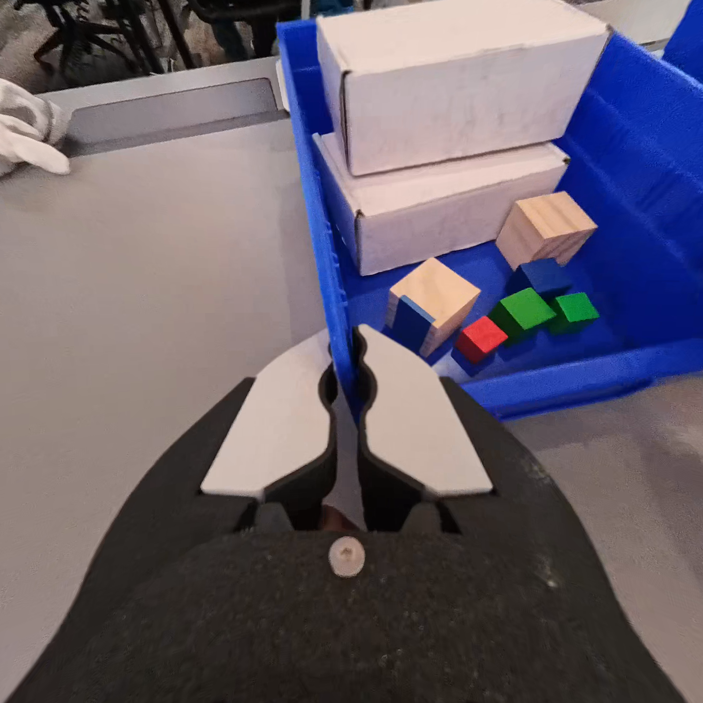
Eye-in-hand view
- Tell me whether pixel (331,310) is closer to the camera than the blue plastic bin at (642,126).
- yes
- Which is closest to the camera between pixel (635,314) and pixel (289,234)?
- Pixel (635,314), it seems.
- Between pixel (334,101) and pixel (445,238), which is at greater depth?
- Pixel (445,238) is farther.
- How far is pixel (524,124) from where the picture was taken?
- Roughly 19.3 centimetres.
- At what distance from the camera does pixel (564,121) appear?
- I'd say 19.6 centimetres.
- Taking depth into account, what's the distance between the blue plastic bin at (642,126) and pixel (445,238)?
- 12.5 centimetres
